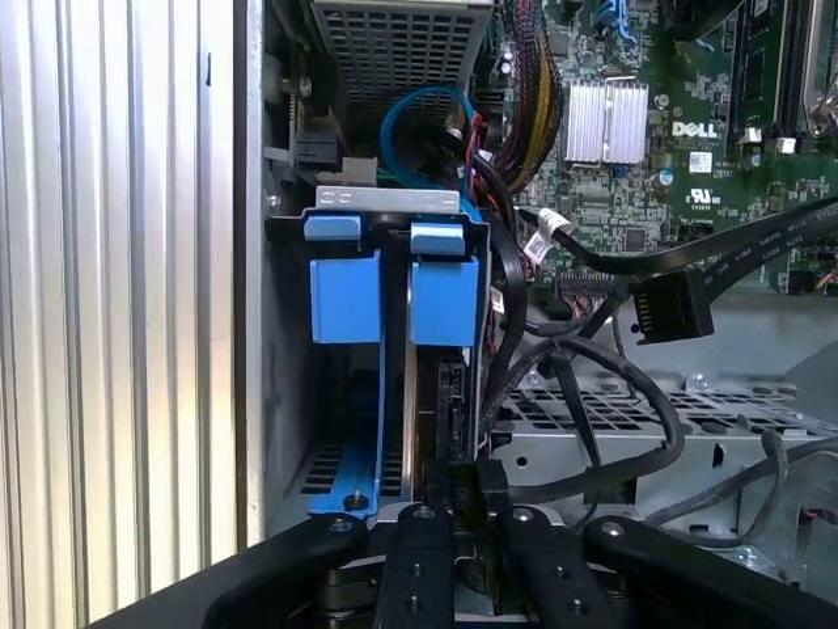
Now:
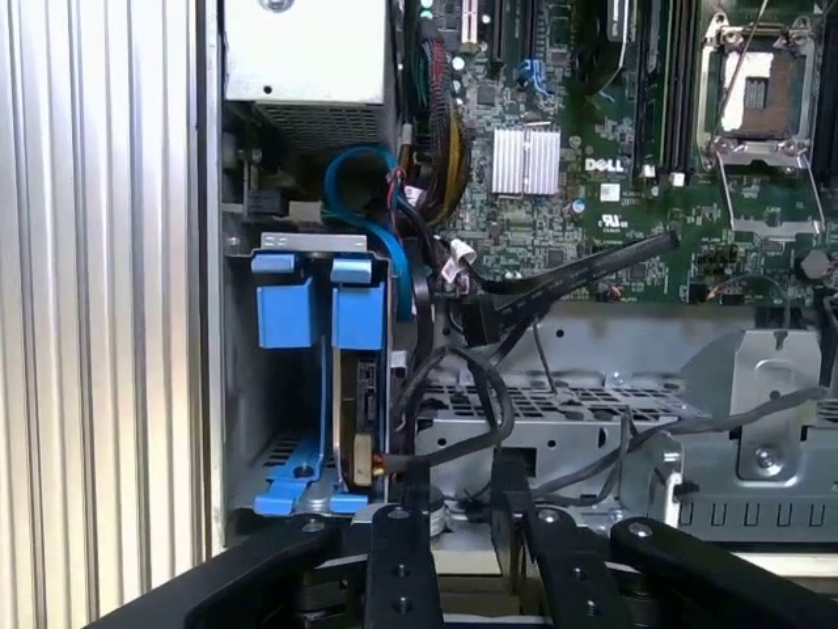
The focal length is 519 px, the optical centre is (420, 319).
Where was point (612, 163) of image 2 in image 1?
[703, 127]
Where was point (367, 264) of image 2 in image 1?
[458, 230]
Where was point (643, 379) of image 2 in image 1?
[726, 382]
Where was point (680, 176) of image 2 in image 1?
[790, 141]
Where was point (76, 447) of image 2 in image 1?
[63, 463]
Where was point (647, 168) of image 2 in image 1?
[752, 131]
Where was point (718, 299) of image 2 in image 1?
[823, 289]
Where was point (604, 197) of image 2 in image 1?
[693, 167]
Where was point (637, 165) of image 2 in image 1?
[734, 130]
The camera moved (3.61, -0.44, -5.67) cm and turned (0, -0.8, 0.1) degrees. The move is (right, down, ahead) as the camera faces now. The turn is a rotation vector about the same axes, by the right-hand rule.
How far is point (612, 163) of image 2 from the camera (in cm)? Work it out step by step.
Same point in image 1: (703, 127)
Lens distortion: small
With the camera's turn undone = (703, 127) rotated by (0, 0.8, -0.1) degrees = (712, 125)
Parallax in x = 712 - 612 = 100 px
Pixels from centre = 712 - 420 = 292 px
Depth = (focal length * move right - pixels from centre * move ahead) / parallax = (519 * 3.61 - 292 * (-5.67)) / 100 = (1873.59 - (-1655.64)) / 100 = 3529.23 / 100 = 35.3 cm
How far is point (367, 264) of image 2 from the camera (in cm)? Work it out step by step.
Same point in image 1: (458, 230)
Lens distortion: small
With the camera's turn undone = (458, 230) rotated by (0, 0.8, -0.1) degrees = (465, 230)
Parallax in x = 465 - 367 = 98 px
Pixels from centre = 465 - 420 = 45 px
Depth = (focal length * move right - pixels from centre * move ahead) / parallax = (519 * 3.61 - 45 * (-5.67)) / 98 = (1873.59 - (-255.15)) / 98 = 2128.74 / 98 = 21.7 cm
